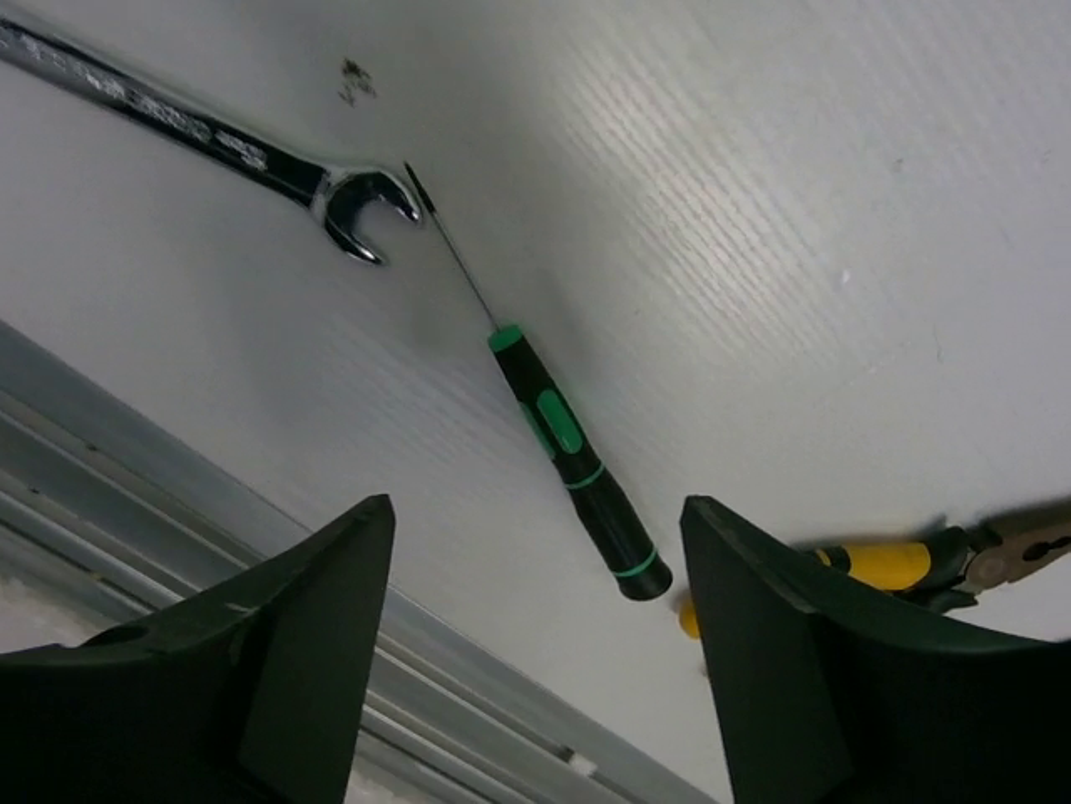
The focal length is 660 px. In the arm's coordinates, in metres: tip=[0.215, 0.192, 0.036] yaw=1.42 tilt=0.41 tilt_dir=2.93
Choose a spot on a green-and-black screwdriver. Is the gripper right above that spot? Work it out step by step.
Green-and-black screwdriver: pixel (569, 453)
Where the gripper would land: (532, 428)
Gap right in the image ≈ 0.010 m
Gap up in the image ≈ -0.009 m
Image right, in the arm's axes = (cos(yaw), sin(yaw)) = (cos(1.42), sin(1.42)) = (0.150, 0.989)
Image up, in the arm's axes = (-sin(yaw), cos(yaw)) = (-0.989, 0.150)
Move = gap right · image right + gap up · image up = 0.010 · (0.150, 0.989) + (-0.009) · (-0.989, 0.150) = (0.010, 0.009) m
New position = tip + move = (0.215, 0.192) + (0.010, 0.009) = (0.225, 0.201) m
Length of the move = √(0.010² + 0.009²) = 0.013 m
Lined up (within 0.02 m)? 0.013 < 0.02, so yes
